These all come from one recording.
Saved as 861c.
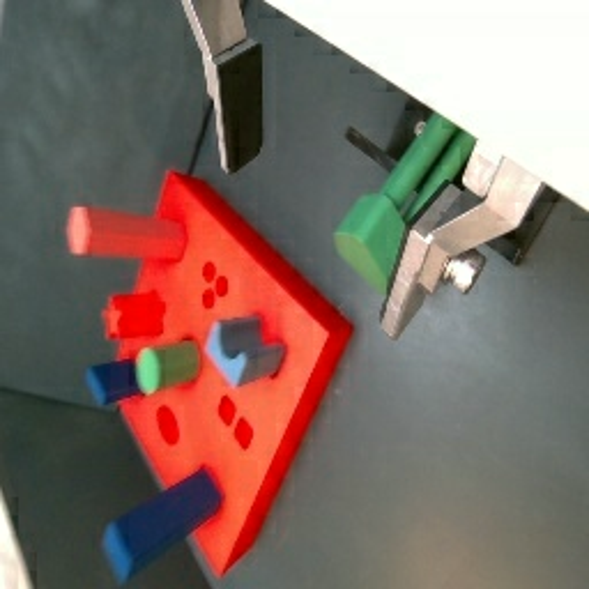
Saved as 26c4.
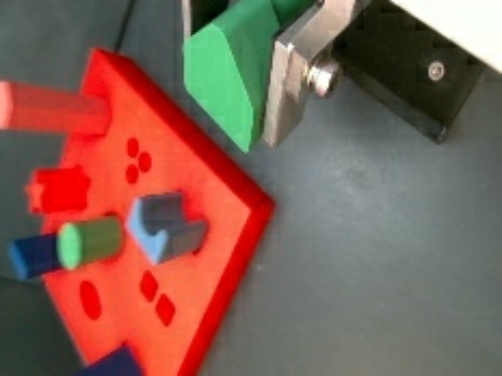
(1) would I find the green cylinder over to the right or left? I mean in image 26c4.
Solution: left
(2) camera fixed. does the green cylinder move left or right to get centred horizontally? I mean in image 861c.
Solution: right
